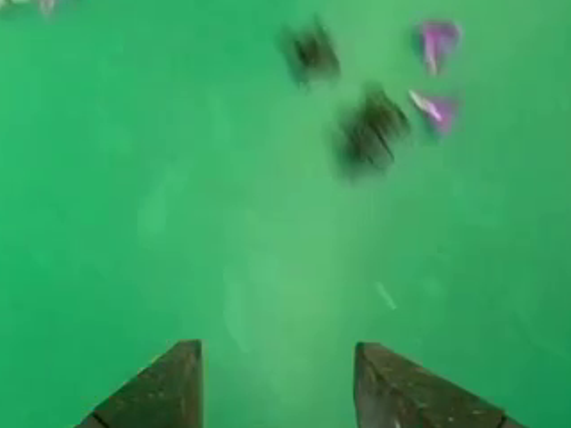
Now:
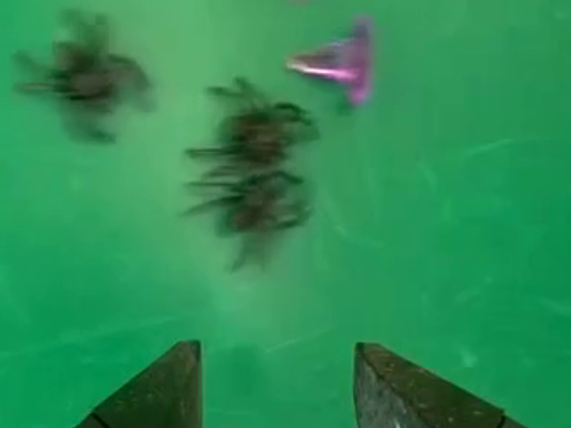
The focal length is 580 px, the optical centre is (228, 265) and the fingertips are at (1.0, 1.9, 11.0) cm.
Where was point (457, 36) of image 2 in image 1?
[508, 127]
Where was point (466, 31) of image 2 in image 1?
[515, 127]
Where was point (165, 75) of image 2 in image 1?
[346, 70]
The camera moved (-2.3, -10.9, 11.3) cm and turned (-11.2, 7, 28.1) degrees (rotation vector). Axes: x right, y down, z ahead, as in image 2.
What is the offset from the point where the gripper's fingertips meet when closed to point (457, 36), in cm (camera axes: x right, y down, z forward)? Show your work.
In image 1: (508, 127)
Lens distortion: small
With the camera's turn undone = (508, 127) rotated by (11.2, -7, -28.1) degrees = (320, -95)
Shift in x = 320 - 457 = -137 px
Pixels from centre = 320 - 228 = 92 px
Depth = (focal length * move right - pixels from centre * move ahead) / shift = (580 * (-2.3) - 92 * 11.3) / (-137) = (-1334 - 1039.6) / (-137) = -2373.6 / (-137) = 17.3 cm
Right of the camera = (x - centre x) * depth / focal length = (457 - 228) * 17.3 / 580 = 6.8 cm
Down from the camera = (y - centre y) * depth / focal length = (36 - 265) * 17.3 / 580 = -6.8 cm
From the fingertips = (right, down, depth) - fingertips = (6.8, -6.8, 17.3) - (1.0, 1.9, 11.0) = (5.8, -8.7, 6.3) cm
If I closed now, would that point be between the fingertips? no
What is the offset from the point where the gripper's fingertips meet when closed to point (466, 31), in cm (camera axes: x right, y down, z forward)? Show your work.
In image 1: (515, 127)
Lens distortion: small
With the camera's turn undone = (515, 127) rotated by (11.2, -7, -28.1) degrees = (326, -98)
Shift in x = 326 - 466 = -140 px
Pixels from centre = 326 - 228 = 98 px
Depth = (focal length * move right - pixels from centre * move ahead) / shift = (580 * (-2.3) - 98 * 11.3) / (-140) = (-1334 - 1107.4) / (-140) = -2441.4 / (-140) = 17.4 cm
Right of the camera = (x - centre x) * depth / focal length = (466 - 228) * 17.4 / 580 = 7.1 cm
Down from the camera = (y - centre y) * depth / focal length = (31 - 265) * 17.4 / 580 = -7.0 cm
From the fingertips = (right, down, depth) - fingertips = (7.1, -7.0, 17.4) - (1.0, 1.9, 11.0) = (6.1, -8.9, 6.4) cm
If I closed now, would that point be between the fingertips? no
